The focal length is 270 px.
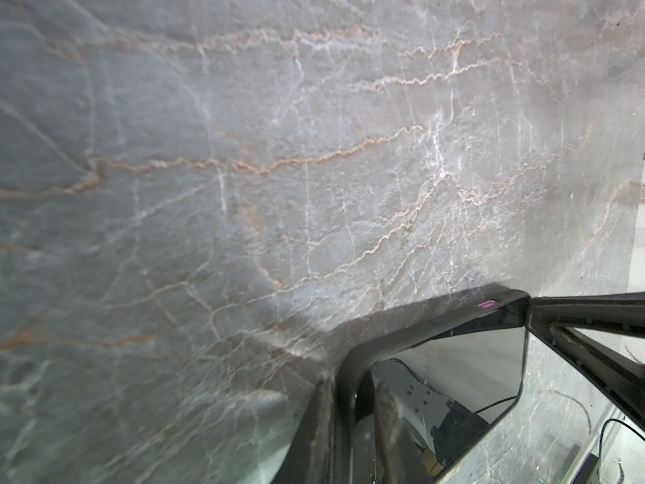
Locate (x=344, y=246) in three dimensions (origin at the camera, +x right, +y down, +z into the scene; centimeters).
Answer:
(0.9, 0.1, 9.7)

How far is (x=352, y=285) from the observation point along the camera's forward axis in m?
0.101

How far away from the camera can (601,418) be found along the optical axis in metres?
0.350

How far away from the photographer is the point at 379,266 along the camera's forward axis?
10.7 centimetres

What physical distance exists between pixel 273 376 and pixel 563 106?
247mm

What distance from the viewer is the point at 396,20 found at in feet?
0.317

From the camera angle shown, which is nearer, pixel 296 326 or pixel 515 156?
pixel 296 326

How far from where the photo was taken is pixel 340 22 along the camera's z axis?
0.086 m

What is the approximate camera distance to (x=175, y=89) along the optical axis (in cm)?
6.8

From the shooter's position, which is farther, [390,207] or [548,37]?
[548,37]

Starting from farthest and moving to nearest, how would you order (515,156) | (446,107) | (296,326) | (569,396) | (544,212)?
(569,396) → (544,212) → (515,156) → (446,107) → (296,326)

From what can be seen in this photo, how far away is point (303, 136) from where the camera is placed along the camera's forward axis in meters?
0.085

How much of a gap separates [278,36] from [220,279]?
6.6 centimetres

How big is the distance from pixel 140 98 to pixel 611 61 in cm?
36.8

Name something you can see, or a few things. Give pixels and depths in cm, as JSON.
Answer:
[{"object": "matte dark phone case", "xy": [413, 331], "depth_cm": 11.6}]

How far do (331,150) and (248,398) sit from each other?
0.077 metres

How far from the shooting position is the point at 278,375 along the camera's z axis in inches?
3.54

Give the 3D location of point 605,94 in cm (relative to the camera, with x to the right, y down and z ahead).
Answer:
(26.4, -12.9, 22.1)
